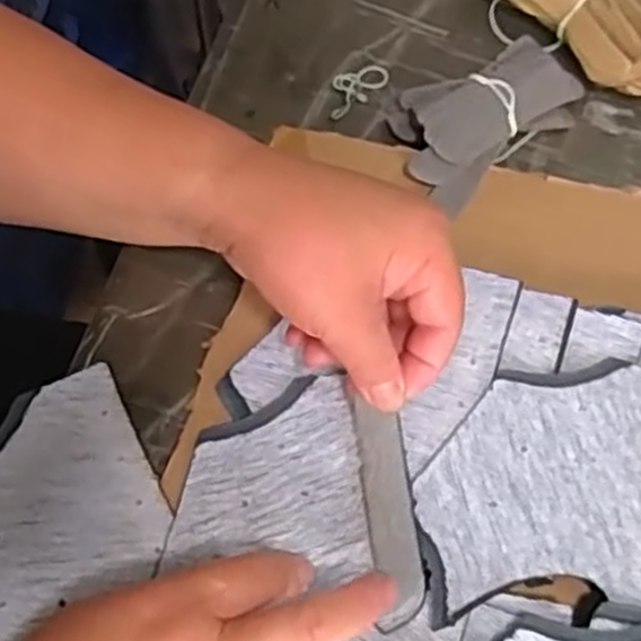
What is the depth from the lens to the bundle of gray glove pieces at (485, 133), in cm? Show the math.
Edge pixels: (408, 174), (557, 55)
True span across the view ~ 9.6 cm
Span in pixels = sqrt((557 - 408)**2 + (174 - 55)**2) = 191 px
Focal length ~ 840 px
Depth = focal length * true span / span in pixels = 840 * 9.6 / 191 = 42.2 cm
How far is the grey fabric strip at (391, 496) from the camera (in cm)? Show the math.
Edge pixels: (350, 386), (380, 632)
True span across the view ~ 10.2 cm
Span in pixels = sqrt((380 - 350)**2 + (632 - 386)**2) = 248 px
Depth = focal length * true span / span in pixels = 840 * 10.2 / 248 = 34.5 cm
